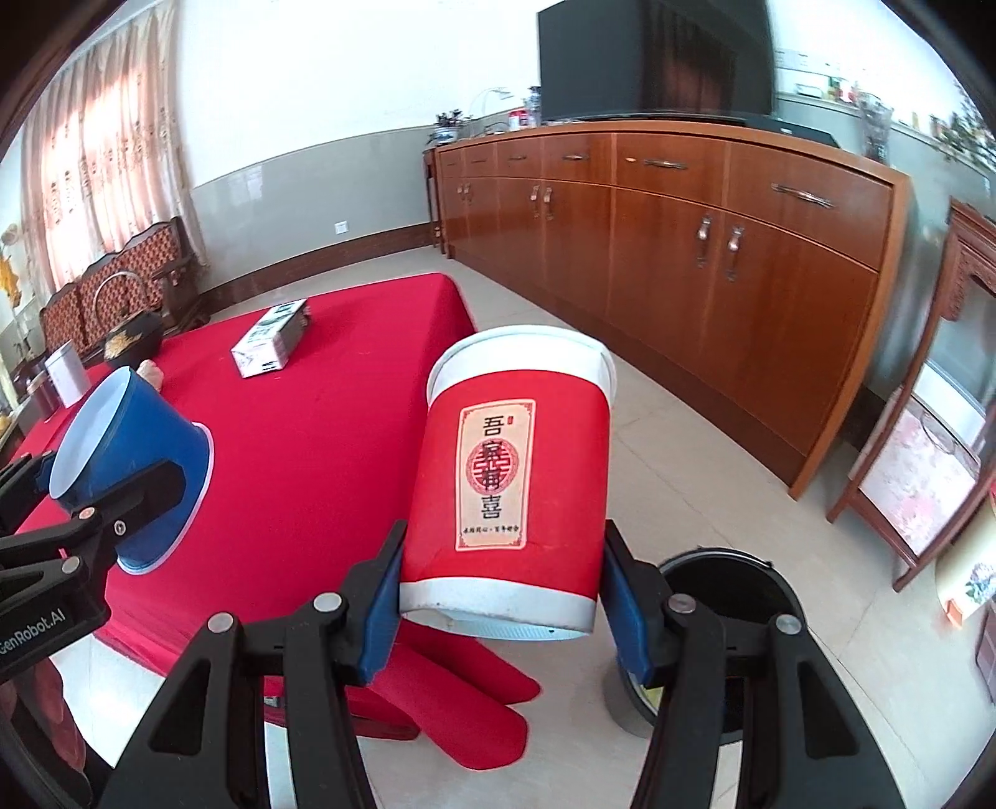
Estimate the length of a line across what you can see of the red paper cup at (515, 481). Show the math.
Real size ~ 5.2 cm
Edges: (418, 472), (606, 490)
Size in pixels = sqrt((606 - 418)**2 + (490 - 472)**2) = 189 px
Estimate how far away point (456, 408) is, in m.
0.107
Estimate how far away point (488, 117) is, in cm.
180.4
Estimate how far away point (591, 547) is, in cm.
9.0
